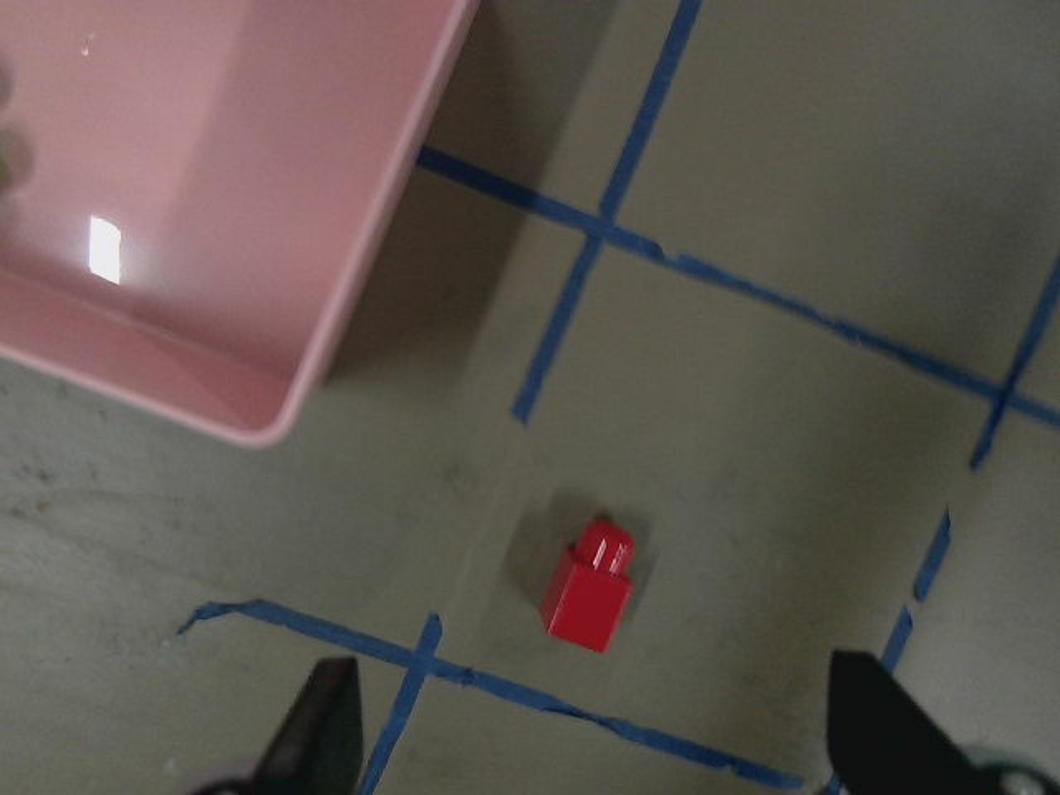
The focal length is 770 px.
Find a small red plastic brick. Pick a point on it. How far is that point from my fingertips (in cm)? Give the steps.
Where the fingertips would meet: pixel (590, 674), depth ≈ 16.0 cm
Small red plastic brick: pixel (590, 588), depth ≈ 36.4 cm
Forward = object depth - fingertip depth = 36.4 - 16.0 = 20.4 cm
Right of the fingertips ≈ 1.5 cm
Down from the fingertips ≈ 3.3 cm
Total distance = √(forward² + right² + down²) = √(20.4² + 1.5² + 3.3²) = 20.7 cm
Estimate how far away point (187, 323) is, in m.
0.363
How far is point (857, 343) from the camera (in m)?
0.398
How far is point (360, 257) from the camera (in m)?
0.274
